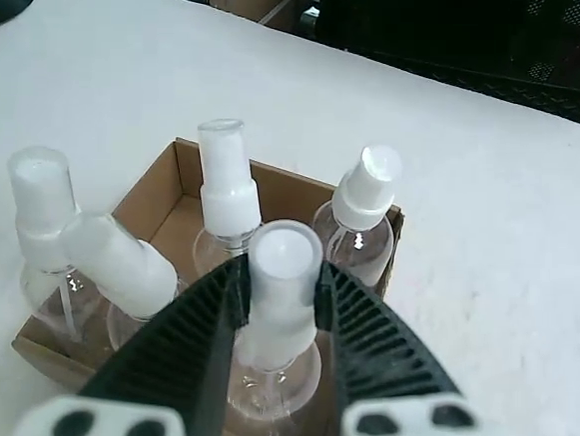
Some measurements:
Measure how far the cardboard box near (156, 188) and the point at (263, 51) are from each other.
27.0 cm
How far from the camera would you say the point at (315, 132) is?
42.8 cm
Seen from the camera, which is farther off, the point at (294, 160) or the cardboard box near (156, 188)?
The point at (294, 160)
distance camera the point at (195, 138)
40.7 cm
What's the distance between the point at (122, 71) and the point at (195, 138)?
13.3 cm
